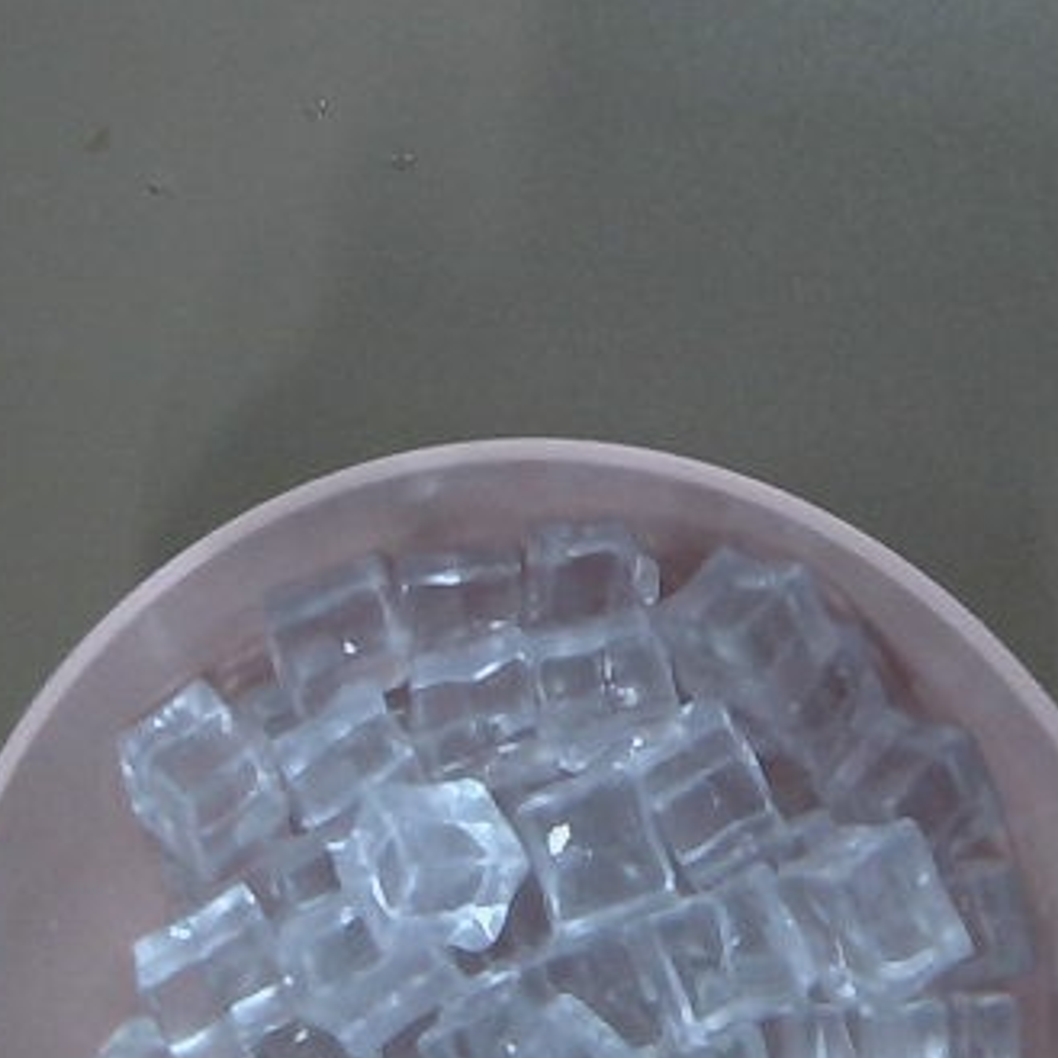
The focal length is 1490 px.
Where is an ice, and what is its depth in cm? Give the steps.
Location: (432, 857)
Edges: (356, 817), (519, 887)
Span in the image = √((519 - 356)² + (887 - 817)²) = 177 px
Real span ≈ 3.1 cm
Distance = focal length × real span / span in the image = 1490 × 3.1 / 177 = 26.1 cm
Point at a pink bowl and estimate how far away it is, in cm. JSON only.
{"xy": [46, 898], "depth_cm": 26.6}
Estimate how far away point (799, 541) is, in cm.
24.6
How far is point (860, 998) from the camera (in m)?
0.256
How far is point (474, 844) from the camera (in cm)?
26.2
